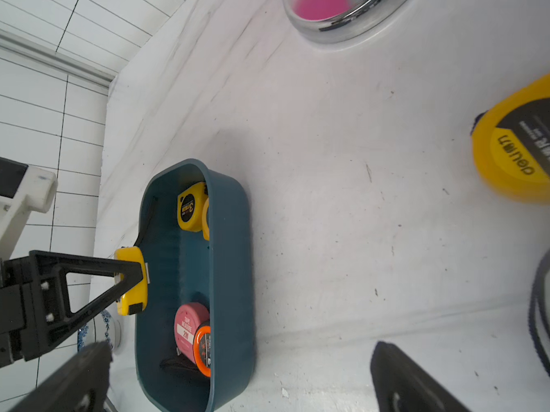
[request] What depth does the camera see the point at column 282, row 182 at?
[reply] 28.7 cm
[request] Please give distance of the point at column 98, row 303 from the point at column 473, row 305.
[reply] 24.6 cm
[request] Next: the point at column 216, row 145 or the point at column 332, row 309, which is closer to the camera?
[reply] the point at column 332, row 309
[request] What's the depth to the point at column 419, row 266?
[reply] 20.3 cm
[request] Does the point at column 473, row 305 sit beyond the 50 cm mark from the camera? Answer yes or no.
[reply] no
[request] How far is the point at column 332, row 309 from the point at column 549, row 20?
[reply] 21.8 cm
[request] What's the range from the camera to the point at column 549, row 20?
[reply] 17.5 cm
